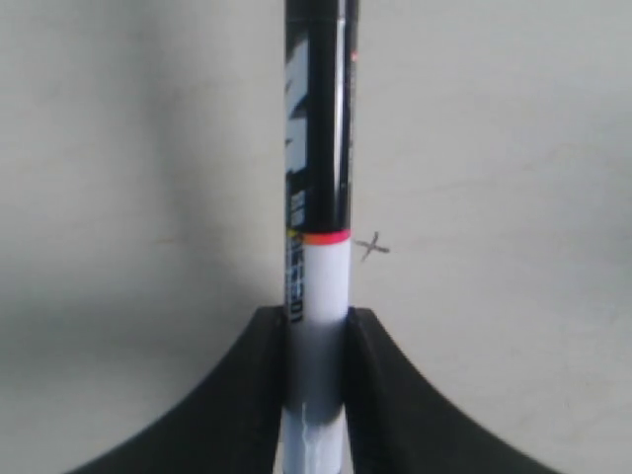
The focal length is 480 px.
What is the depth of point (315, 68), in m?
0.085
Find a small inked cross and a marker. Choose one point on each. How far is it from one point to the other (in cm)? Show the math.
Small inked cross: pixel (371, 246), depth ≈ 13.0 cm
Marker: pixel (321, 27), depth ≈ 8.3 cm
Gap in the image plane ≈ 4.3 cm
Depth gap = 13.0 - 8.3 = 4.7 cm
Distance = sqrt(gap in the image plane^2 + depth gap^2) = sqrt(4.3^2 + 4.7^2) = 6.4 cm
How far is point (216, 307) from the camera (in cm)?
13.2
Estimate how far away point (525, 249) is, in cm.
13.2
